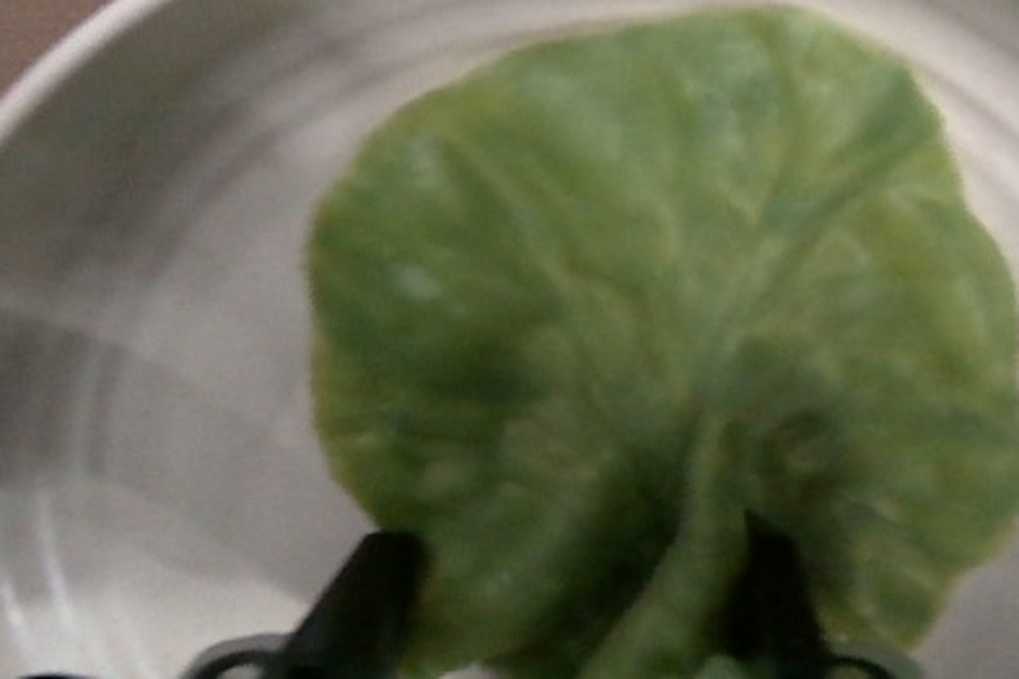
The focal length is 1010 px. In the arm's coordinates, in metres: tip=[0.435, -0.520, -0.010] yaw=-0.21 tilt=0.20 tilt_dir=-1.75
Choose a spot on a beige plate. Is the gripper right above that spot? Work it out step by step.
Beige plate: at (115, 382)
Spot straight below the gripper: (577, 616)
Error right in the picture ~ -0.064 m
Error up in the picture ~ 0.047 m
Picture right, in the arm's axes = (cos(yaw), sin(yaw)) = (cos(-0.21), sin(-0.21)) = (0.978, -0.208)
Picture up, in the arm's axes = (-sin(yaw), cos(yaw)) = (0.208, 0.978)
Move = error right * picture right + error up * picture up = -0.064 * (0.978, -0.208) + 0.047 * (0.208, 0.978) = (-0.053, 0.059) m
New position = tip + move = (0.435, -0.520) + (-0.053, 0.059) = (0.382, -0.461) m
Length of the move = sqrt((-0.053)**2 + 0.059**2) = 0.079 m
Lined up (within 0.02 m)? 0.079 >= 0.02, so no
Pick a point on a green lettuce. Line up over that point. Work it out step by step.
Green lettuce: at (672, 330)
Spot straight below the gripper: (577, 616)
Error right in the picture ~ 0.016 m
Error up in the picture ~ 0.056 m
Picture right, in the arm's axes = (cos(yaw), sin(yaw)) = (cos(-0.21), sin(-0.21)) = (0.978, -0.208)
Picture up, in the arm's axes = (-sin(yaw), cos(yaw)) = (0.208, 0.978)
Move = error right * picture right + error up * picture up = 0.016 * (0.978, -0.208) + 0.056 * (0.208, 0.978) = (0.027, 0.051) m
New position = tip + move = (0.435, -0.520) + (0.027, 0.051) = (0.462, -0.469) m
Length of the move = sqrt(0.027**2 + 0.051**2) = 0.058 m
Lined up already (within 0.02 m)? 0.058 >= 0.02, so no
